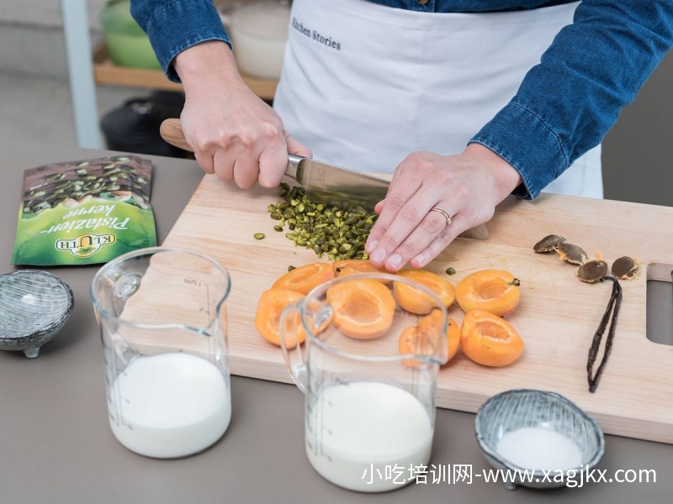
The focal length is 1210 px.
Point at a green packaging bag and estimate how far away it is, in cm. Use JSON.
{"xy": [84, 212], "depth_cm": 105.8}
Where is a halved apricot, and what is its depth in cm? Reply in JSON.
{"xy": [362, 307], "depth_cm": 86.5}
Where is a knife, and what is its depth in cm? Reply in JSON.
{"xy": [321, 180], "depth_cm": 108.3}
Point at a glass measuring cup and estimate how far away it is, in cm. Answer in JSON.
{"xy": [366, 381], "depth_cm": 81.0}
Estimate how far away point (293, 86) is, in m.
1.27
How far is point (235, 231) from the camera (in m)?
1.06
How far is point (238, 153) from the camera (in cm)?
108.9
